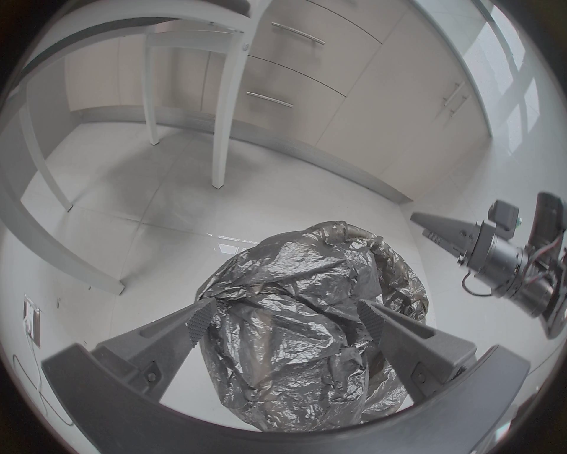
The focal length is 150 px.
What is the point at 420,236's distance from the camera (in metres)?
0.76

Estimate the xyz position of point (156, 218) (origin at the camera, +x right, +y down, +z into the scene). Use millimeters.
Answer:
(-325, -23, 319)

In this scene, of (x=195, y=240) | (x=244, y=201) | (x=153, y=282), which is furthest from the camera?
(x=244, y=201)

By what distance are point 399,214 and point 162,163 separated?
1274 mm

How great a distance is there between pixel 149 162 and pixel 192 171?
16.3cm

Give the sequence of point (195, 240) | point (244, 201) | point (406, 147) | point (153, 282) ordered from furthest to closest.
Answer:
point (406, 147), point (244, 201), point (195, 240), point (153, 282)

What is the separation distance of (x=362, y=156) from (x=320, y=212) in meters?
0.34

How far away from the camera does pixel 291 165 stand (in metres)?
0.63

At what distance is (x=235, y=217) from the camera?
1.351ft

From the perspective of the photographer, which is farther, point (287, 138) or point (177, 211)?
point (287, 138)

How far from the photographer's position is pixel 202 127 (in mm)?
527

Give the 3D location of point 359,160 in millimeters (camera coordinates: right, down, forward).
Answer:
(342, -302, 612)

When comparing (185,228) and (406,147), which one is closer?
(185,228)

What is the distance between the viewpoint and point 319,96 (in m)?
0.40

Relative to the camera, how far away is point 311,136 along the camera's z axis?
53.2cm

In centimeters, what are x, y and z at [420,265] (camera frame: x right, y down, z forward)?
(81.9, 22.6, 70.3)

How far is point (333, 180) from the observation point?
2.329 feet

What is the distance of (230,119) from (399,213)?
1.09 metres

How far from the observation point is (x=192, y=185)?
16.00 inches

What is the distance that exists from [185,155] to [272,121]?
1.080 feet

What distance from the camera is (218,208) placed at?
0.40 meters

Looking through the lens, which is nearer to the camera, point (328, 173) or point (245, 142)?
point (245, 142)

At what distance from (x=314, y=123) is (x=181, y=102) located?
488mm
